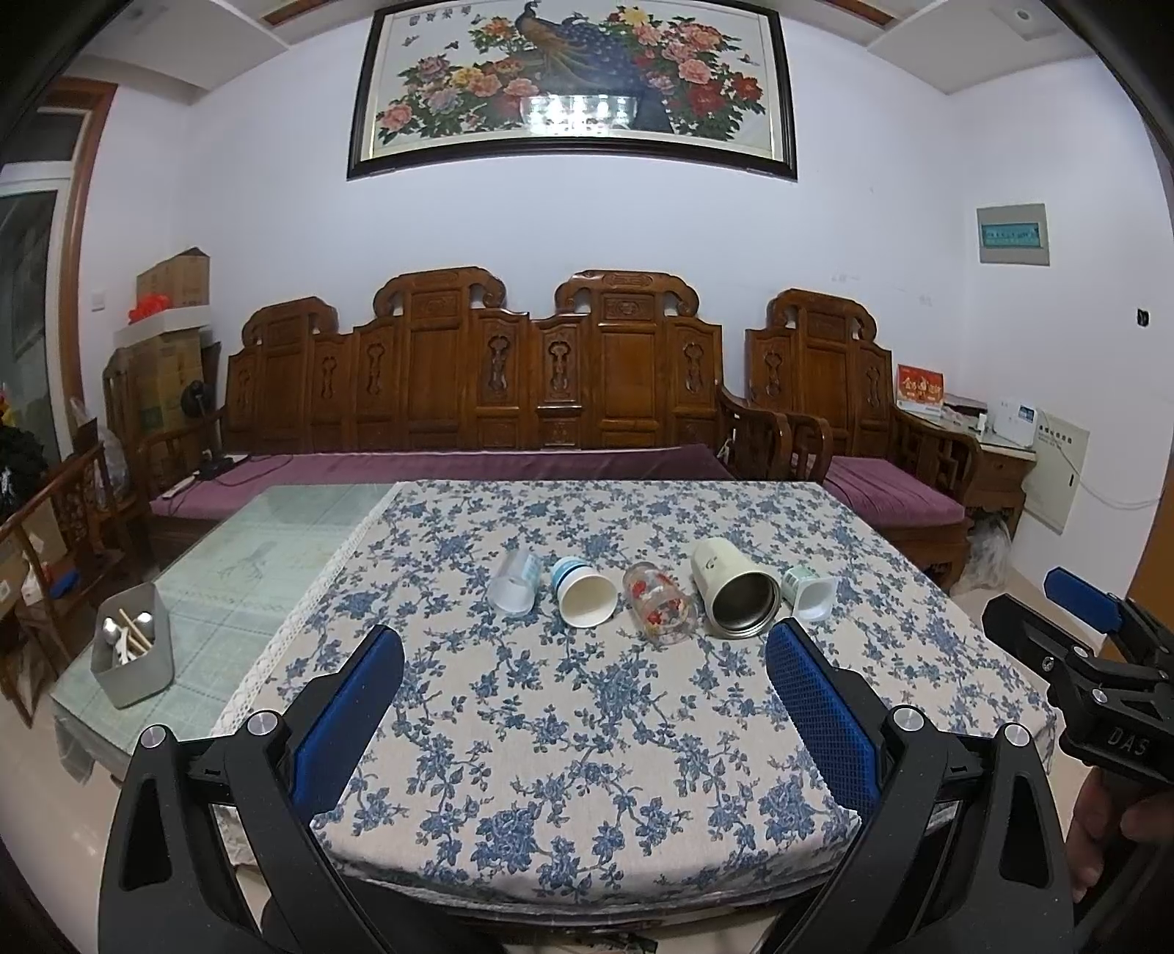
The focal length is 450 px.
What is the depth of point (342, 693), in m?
0.08
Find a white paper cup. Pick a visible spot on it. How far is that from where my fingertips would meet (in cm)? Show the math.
Where the fingertips would meet: pixel (586, 615), depth: about 13.1 cm
White paper cup: pixel (585, 594), depth: about 52.6 cm
Forward = object depth - fingertip depth = 52.6 - 13.1 = 39.5 cm
Right of the fingertips: about -0.2 cm
Down from the fingertips: about 7.9 cm
Total distance = sqrt(forward^2 + right^2 + down^2) = sqrt(39.5^2 + (-0.2)^2 + 7.9^2) = 40.3 cm
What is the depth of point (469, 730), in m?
0.38
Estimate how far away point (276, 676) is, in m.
0.40
